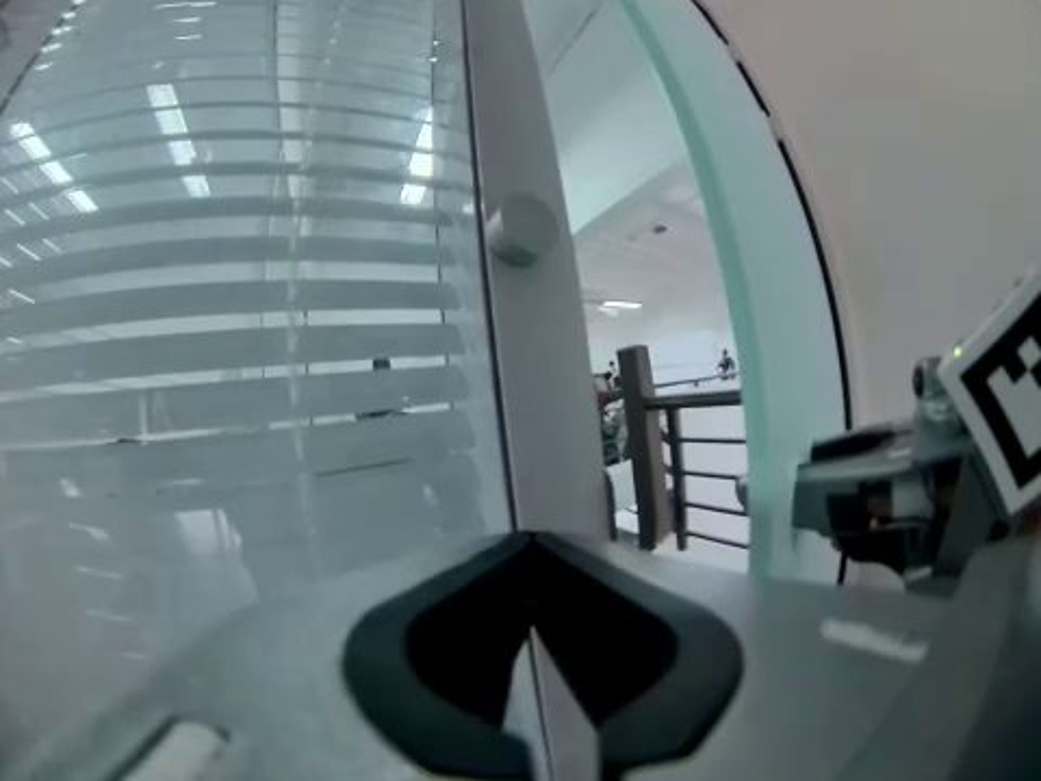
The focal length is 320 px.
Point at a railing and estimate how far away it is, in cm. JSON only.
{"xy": [643, 452], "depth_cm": 163.7}
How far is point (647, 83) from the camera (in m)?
1.337
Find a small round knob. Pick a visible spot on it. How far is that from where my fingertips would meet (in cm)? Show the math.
Where the fingertips would meet: at (536, 522), depth ~ 11.0 cm
Small round knob: at (519, 228), depth ~ 12.4 cm
Ahead = object depth - fingertip depth = 12.4 - 11.0 = 1.4 cm
Right of the fingertips ~ -0.6 cm
Down from the fingertips ~ -11.1 cm
Straight-line distance = sqrt(ahead**2 + right**2 + down**2) = sqrt(1.4**2 + (-0.6)**2 + (-11.1)**2) = 11.2 cm
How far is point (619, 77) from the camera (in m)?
1.480
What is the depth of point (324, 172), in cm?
11.5
